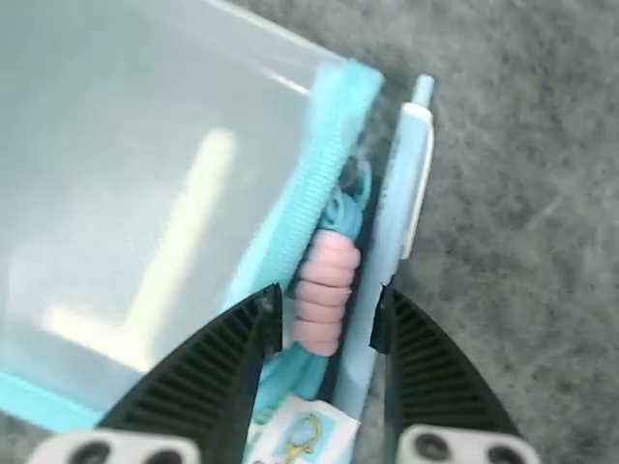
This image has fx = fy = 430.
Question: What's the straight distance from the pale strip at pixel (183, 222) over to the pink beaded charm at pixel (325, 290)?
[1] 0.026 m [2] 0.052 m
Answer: 2

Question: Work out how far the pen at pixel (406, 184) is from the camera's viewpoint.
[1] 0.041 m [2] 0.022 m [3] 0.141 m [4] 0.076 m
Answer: 3

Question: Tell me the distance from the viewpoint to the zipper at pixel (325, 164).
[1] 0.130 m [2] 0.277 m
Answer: 1

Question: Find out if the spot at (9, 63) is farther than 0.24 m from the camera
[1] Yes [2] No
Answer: 2

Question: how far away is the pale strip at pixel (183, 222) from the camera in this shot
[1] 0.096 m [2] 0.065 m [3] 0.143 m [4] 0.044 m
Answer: 3

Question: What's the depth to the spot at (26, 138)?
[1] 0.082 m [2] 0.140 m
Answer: 2

